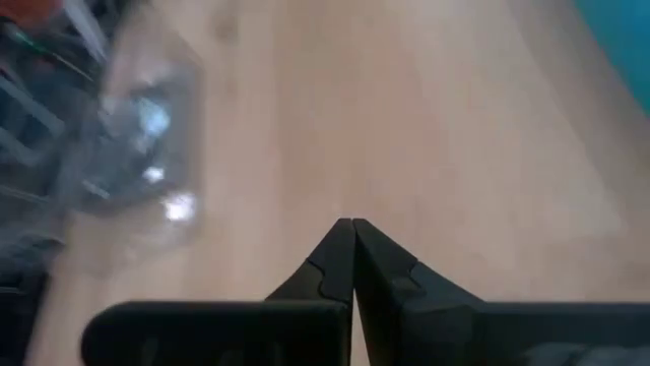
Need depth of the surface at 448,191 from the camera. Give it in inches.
7.7 in
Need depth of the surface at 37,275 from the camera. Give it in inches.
12.9 in
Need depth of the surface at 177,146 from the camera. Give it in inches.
12.8 in
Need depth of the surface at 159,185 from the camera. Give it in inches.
12.3 in
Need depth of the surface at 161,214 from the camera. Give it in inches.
11.7 in
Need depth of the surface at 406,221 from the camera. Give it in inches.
7.8 in
